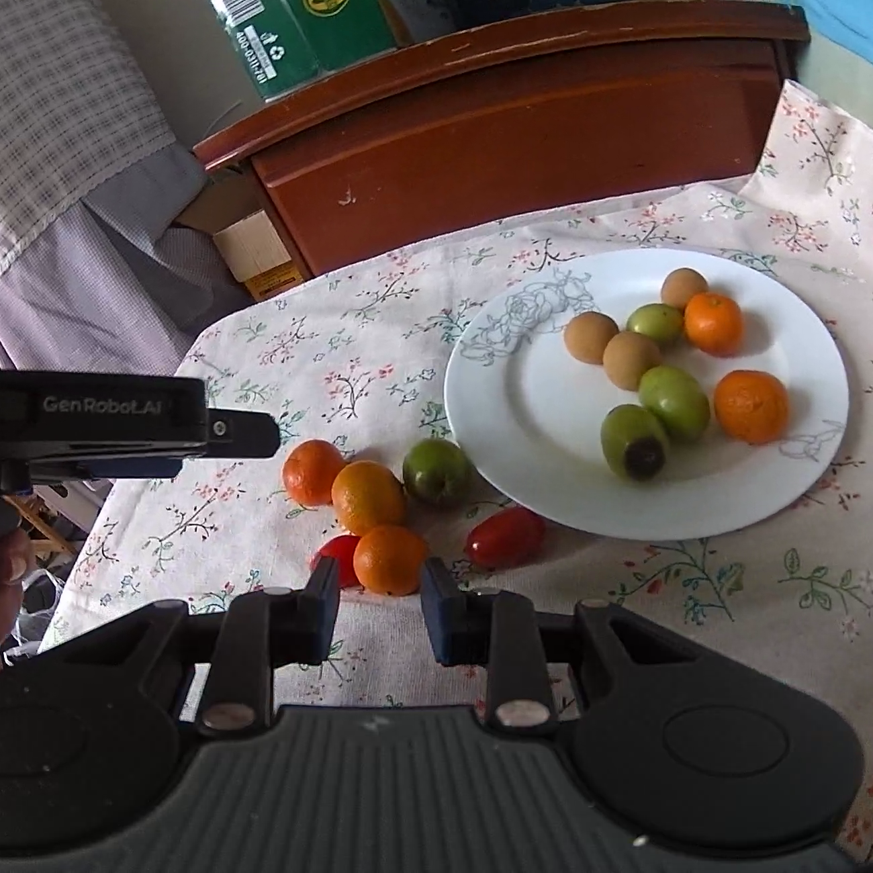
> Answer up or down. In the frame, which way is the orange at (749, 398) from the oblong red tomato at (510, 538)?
Up
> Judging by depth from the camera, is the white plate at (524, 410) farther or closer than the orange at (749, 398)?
Farther
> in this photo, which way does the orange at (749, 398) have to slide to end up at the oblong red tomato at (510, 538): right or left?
Left
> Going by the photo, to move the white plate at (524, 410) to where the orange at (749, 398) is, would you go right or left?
Right
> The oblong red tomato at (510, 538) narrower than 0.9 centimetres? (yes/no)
No
